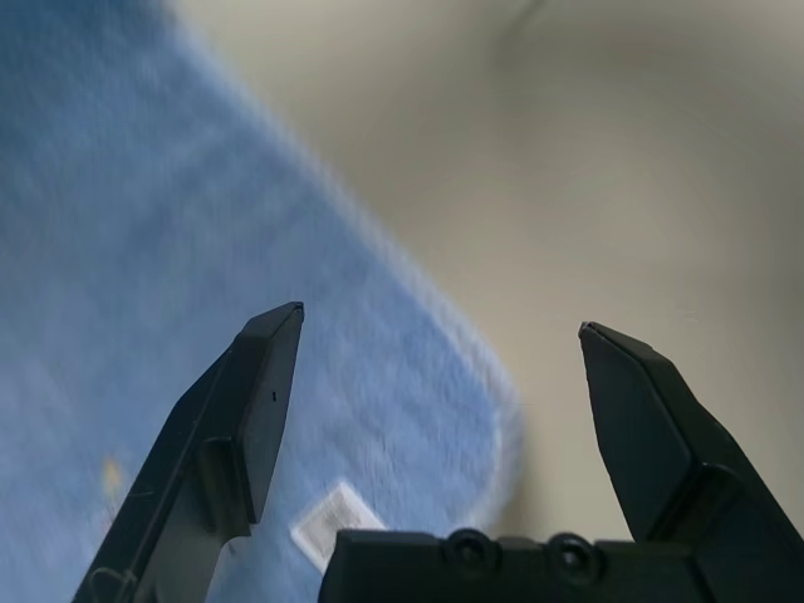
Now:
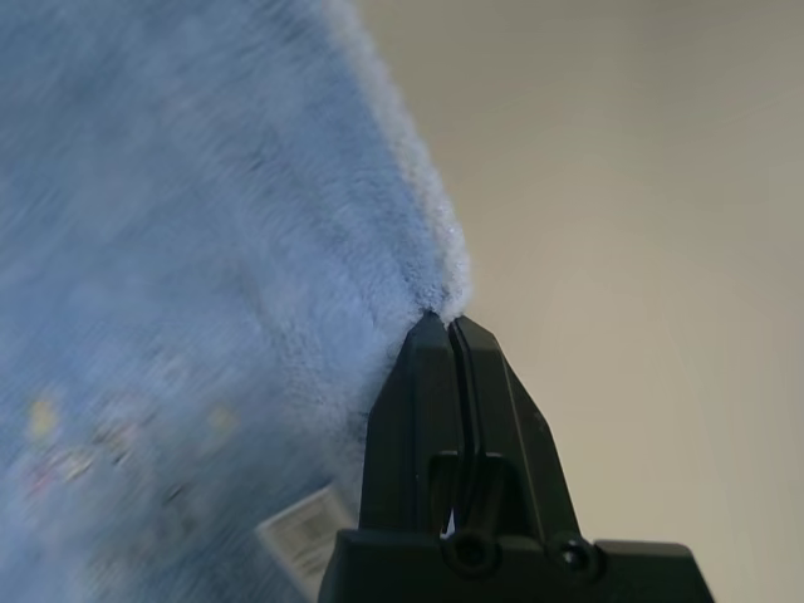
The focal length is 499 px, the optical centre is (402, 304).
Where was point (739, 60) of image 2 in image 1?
[581, 193]
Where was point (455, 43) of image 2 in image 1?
[394, 202]
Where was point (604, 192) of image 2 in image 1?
[510, 285]
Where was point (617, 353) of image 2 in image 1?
[543, 401]
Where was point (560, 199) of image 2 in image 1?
[480, 292]
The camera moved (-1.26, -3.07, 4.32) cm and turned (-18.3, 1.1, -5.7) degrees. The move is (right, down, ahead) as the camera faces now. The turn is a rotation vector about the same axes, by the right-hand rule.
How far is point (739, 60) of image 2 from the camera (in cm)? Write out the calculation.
In image 1: (581, 193)
Lens distortion: small
With the camera's turn undone = (581, 193) rotated by (18.3, -1.1, 5.7) degrees = (612, 30)
Disparity in x = 612 - 739 = -127 px
Pixels from centre = 612 - 402 = 210 px
Depth = (focal length * move right - pixels from centre * move ahead) / disparity = (499 * (-1.26) - 210 * 4.32) / (-127) = (-628.74 - 907.2) / (-127) = -1535.94 / (-127) = 12.1 cm
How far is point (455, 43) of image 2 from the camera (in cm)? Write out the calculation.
In image 1: (394, 202)
Lens distortion: small
With the camera's turn undone = (394, 202) rotated by (18.3, -1.1, 5.7) degrees = (403, 17)
Disparity in x = 403 - 455 = -52 px
Pixels from centre = 403 - 402 = 1 px
Depth = (focal length * move right - pixels from centre * move ahead) / disparity = (499 * (-1.26) - 1 * 4.32) / (-52) = (-628.74 - 4.32) / (-52) = -633.06 / (-52) = 12.2 cm
